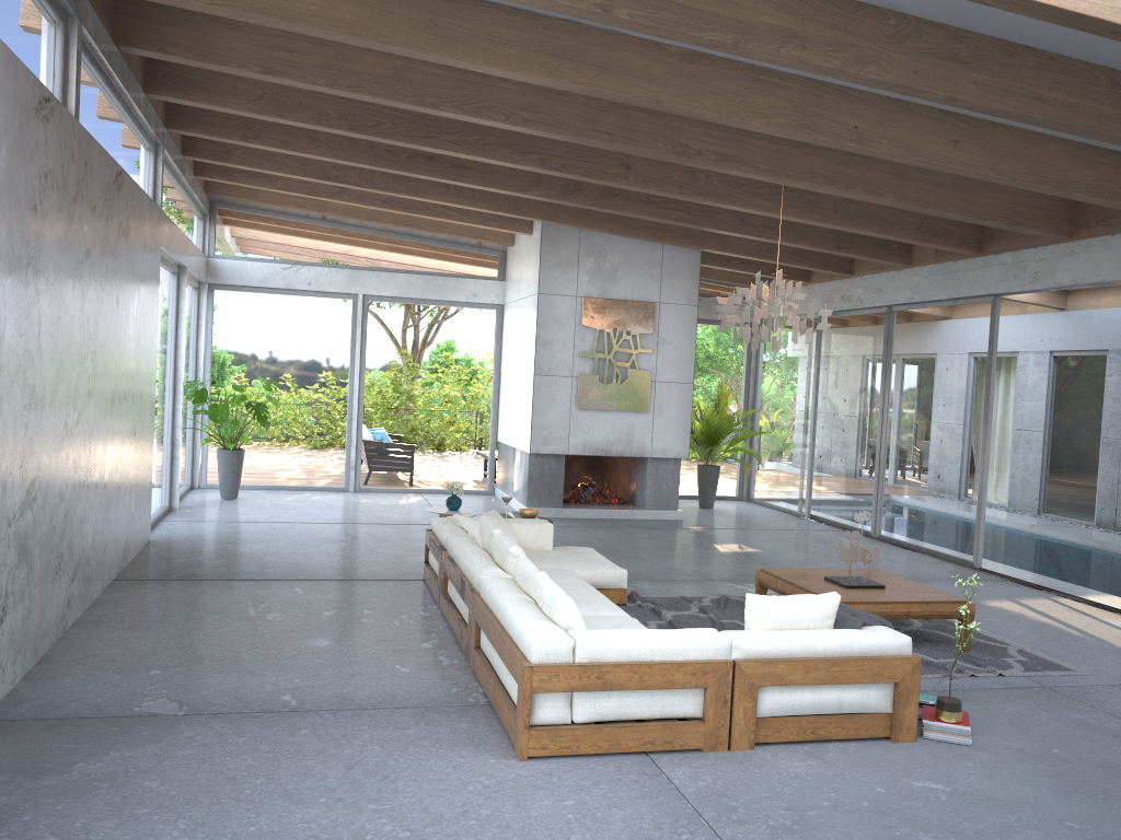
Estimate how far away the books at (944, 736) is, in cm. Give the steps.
Edge pixels: (922, 734), (971, 741)
True size ≈ 24.8 cm
Size in pixels = √((971 - 922)² + (741 - 734)²) = 49 px
Focal length ≈ 970 px
Depth = focal length · true size / size in pixels = 970 · 24.8 / 49 = 490.9 cm
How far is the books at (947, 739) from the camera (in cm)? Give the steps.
Edge pixels: (923, 734), (972, 742)
True size ≈ 24.6 cm
Size in pixels = √((972 - 923)² + (742 - 734)²) = 50 px
Depth = focal length · true size / size in pixels = 970 · 24.6 / 50 = 477.2 cm
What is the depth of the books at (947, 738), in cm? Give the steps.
Edge pixels: (923, 734), (972, 742)
True size ≈ 24.7 cm
Size in pixels = √((972 - 923)² + (742 - 734)²) = 50 px
Depth = focal length · true size / size in pixels = 970 · 24.7 / 50 = 479.2 cm
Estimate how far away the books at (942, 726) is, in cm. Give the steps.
Edge pixels: (922, 718), (970, 725)
True size ≈ 24.2 cm
Size in pixels = √((970 - 922)² + (725 - 718)²) = 49 px
Depth = focal length · true size / size in pixels = 970 · 24.2 / 49 = 479.1 cm
